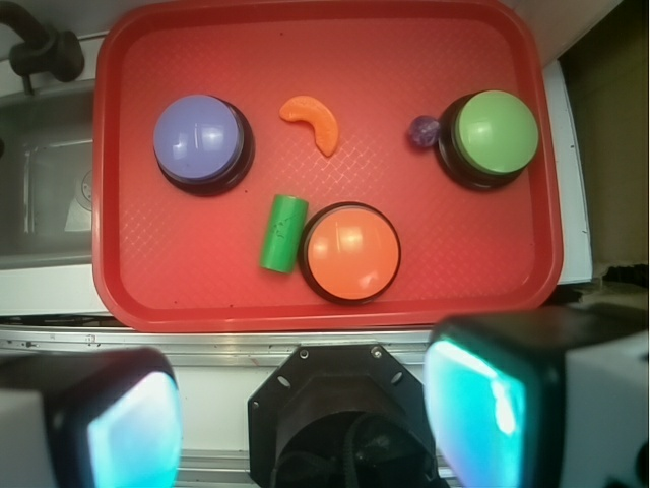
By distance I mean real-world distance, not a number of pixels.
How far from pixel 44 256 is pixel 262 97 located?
0.25 m

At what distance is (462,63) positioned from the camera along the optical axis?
0.31 meters

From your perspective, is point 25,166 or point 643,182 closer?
point 643,182

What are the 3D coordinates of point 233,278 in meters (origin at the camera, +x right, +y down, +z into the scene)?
(-0.066, 0.025, 0.294)

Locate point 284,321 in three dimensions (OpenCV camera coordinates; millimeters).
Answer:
(-20, 61, 283)

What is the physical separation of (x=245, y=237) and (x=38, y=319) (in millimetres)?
209

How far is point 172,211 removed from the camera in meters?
0.30

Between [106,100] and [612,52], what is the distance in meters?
0.46

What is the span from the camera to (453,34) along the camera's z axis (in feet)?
1.02

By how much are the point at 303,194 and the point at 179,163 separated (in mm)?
107

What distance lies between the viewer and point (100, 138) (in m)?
0.29

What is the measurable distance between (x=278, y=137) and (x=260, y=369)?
20.6 centimetres

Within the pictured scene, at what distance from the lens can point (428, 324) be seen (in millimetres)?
288

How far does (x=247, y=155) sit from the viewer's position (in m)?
0.29

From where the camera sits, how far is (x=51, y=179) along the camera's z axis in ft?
0.98

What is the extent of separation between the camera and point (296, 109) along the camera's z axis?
0.973ft

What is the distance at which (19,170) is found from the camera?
0.30 meters

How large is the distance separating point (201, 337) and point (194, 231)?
0.09 meters

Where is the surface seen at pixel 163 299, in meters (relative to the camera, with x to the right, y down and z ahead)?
(-0.128, 0.044, 0.292)
